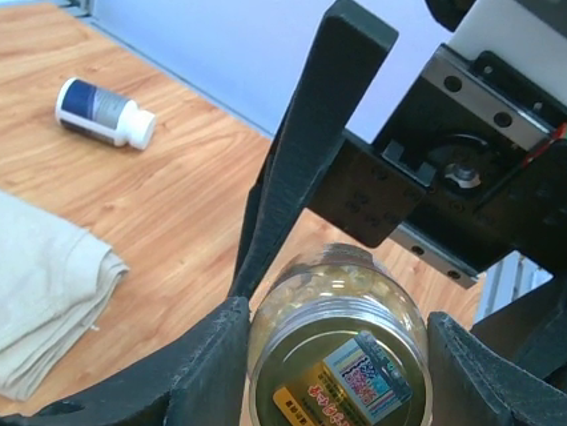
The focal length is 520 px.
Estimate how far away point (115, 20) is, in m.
0.80
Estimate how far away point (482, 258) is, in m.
0.23
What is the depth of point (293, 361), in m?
0.11
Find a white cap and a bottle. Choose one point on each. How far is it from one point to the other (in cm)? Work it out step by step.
White cap: at (143, 120), depth ≈ 54.0 cm
Bottle: at (92, 111), depth ≈ 51.7 cm
Offset across the image ≈ 4.3 cm
Depth offset = 54.0 − 51.7 = 2.3 cm
Straight-line distance = √(offset across the image² + depth offset²) = √(4.3² + 2.3²) = 4.9 cm
